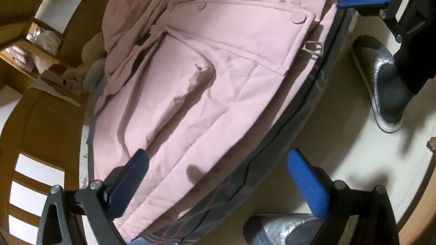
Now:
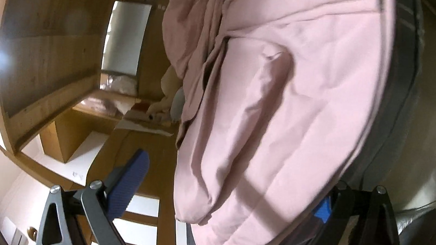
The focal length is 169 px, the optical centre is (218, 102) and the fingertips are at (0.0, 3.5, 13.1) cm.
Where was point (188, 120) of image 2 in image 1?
[111, 94]
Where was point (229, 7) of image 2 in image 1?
[176, 6]
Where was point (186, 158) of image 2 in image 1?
[107, 128]
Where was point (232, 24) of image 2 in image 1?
[173, 22]
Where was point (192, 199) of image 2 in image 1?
[115, 162]
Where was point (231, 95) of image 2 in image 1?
[161, 82]
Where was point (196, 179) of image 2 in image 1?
[121, 146]
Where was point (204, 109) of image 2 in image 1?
[133, 88]
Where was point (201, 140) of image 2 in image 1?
[127, 114]
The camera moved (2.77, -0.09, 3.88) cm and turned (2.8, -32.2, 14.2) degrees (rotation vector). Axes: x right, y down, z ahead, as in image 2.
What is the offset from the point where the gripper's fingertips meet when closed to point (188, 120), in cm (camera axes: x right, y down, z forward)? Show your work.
Match in image 1: (111, 94)
Lens distortion: too large to triangulate
Depth ≈ 25.8 cm
Right of the camera = (x - centre x) * depth / focal length = (188 - 218) * 25.8 / 169 = -4.6 cm
Down from the camera = (y - centre y) * depth / focal length = (120 - 102) * 25.8 / 169 = 2.7 cm
From the fingertips = (right, down, depth) - fingertips = (-4.6, 2.7, 25.8) - (0.0, 3.5, 13.1) = (-4.6, -0.8, 12.7) cm
Between the fingers? no
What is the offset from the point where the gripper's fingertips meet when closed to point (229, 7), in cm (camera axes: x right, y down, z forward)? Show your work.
Match in image 1: (176, 6)
Lens distortion: too large to triangulate
Depth ≈ 26.1 cm
Right of the camera ≈ 2.0 cm
Down from the camera ≈ -16.4 cm
From the fingertips = (right, down, depth) - fingertips = (2.0, -16.4, 26.1) - (0.0, 3.5, 13.1) = (2.0, -19.9, 13.0) cm
Between the fingers? no
